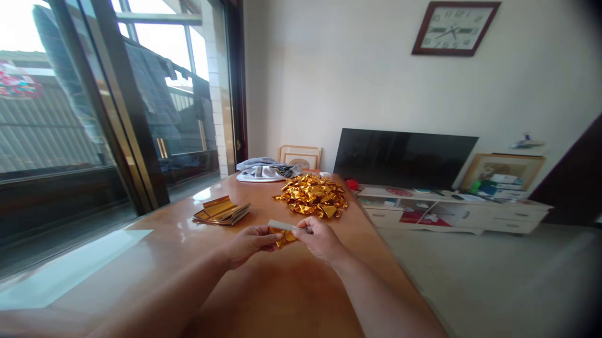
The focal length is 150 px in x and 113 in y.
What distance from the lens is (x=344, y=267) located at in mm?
265

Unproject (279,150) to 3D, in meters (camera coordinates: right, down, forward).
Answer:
(-0.267, -0.352, 1.758)

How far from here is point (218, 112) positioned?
1370mm

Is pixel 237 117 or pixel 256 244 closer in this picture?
pixel 256 244

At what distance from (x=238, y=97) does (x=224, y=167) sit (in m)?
0.924

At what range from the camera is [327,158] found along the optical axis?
66.71 inches

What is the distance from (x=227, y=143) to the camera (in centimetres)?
152.3

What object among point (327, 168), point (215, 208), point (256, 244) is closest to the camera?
point (256, 244)

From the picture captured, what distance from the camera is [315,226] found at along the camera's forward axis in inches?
13.44

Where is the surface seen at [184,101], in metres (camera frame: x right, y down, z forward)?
(-2.872, -2.330, 3.651)

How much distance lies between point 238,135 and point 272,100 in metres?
0.582

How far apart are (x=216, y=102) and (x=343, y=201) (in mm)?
1558

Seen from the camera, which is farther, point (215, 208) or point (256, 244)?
point (215, 208)

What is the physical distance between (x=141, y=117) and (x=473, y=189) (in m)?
2.932

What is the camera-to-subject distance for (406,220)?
166.7 cm

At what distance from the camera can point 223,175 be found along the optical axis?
1.731 m

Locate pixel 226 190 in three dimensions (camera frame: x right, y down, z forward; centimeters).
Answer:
(-87.1, 25.7, 172.4)

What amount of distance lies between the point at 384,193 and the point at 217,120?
6.226 feet

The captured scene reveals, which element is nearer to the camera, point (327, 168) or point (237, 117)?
point (237, 117)

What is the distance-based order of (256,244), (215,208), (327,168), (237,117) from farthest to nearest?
(327,168) → (237,117) → (215,208) → (256,244)

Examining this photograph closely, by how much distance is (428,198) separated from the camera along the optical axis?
1484 mm

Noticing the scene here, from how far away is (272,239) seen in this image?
329 millimetres

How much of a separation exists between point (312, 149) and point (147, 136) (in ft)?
4.436
